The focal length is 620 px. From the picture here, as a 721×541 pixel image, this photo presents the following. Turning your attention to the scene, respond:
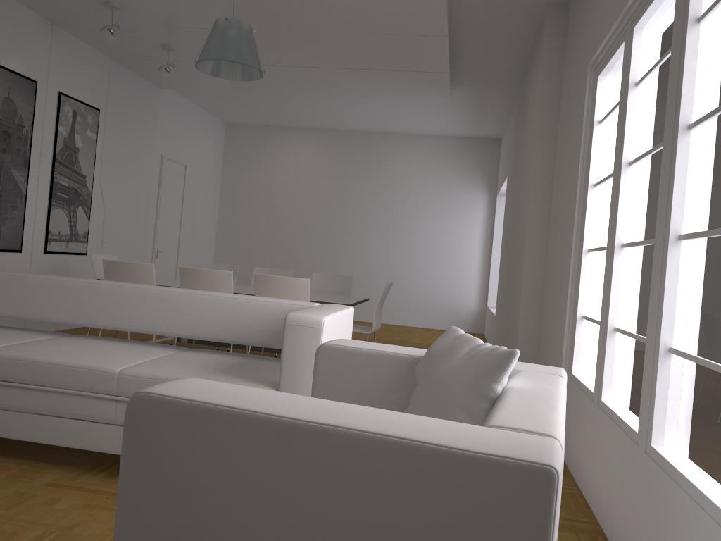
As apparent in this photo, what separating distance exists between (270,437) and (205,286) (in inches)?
170

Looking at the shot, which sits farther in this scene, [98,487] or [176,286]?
[176,286]

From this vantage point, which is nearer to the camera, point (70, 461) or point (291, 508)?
point (291, 508)

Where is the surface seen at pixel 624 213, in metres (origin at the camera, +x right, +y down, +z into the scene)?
(1.30, -0.22, 3.07)

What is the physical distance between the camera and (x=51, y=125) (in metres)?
6.74

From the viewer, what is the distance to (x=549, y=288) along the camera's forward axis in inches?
199

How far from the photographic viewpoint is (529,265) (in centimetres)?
545

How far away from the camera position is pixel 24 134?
6.33 metres

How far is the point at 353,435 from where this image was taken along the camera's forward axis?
1.02 meters

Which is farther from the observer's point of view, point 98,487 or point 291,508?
point 98,487

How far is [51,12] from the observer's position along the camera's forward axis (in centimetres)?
629

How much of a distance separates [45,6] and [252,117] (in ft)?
17.2

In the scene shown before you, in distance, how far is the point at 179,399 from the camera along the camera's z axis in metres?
1.13

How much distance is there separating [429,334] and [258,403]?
9.26 meters

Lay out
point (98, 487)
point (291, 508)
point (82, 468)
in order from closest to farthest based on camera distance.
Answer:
point (291, 508)
point (98, 487)
point (82, 468)

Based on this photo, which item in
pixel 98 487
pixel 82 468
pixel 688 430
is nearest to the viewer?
pixel 688 430

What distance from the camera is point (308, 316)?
275 cm

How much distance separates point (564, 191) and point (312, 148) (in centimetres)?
752

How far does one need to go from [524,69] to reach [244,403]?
696cm

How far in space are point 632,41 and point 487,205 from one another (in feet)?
26.7

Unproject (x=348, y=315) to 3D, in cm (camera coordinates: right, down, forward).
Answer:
(-7, 31, 330)

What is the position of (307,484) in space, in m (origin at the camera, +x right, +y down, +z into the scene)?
(-0.09, 0.38, 1.03)

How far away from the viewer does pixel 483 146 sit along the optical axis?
11.2 metres
